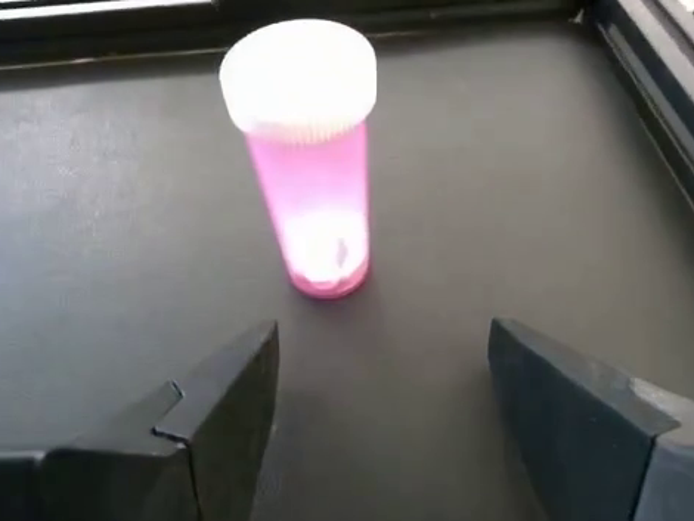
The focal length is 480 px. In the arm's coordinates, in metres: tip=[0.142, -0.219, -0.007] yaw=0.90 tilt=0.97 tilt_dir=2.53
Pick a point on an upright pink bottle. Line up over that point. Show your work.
Upright pink bottle: at (306, 154)
Where the gripper would land: (396, 357)
Gap right in the picture ≈ -0.015 m
Gap up in the picture ≈ 0.016 m
Picture right, in the arm's axes = (cos(yaw), sin(yaw)) = (cos(0.90), sin(0.90)) = (0.622, 0.783)
Picture up, in the arm's axes = (-sin(yaw), cos(yaw)) = (-0.783, 0.622)
Move = gap right × picture right + gap up × picture up = -0.015 × (0.622, 0.783) + 0.016 × (-0.783, 0.622) = (-0.022, -0.002) m
Target = tip + move = (0.142, -0.219) + (-0.022, -0.002) = (0.120, -0.221) m
Distance to move = √((-0.022)² + (-0.002)²) = 0.022 m
Lined up already (within 0.02 m)? 0.022 ≥ 0.02, so no
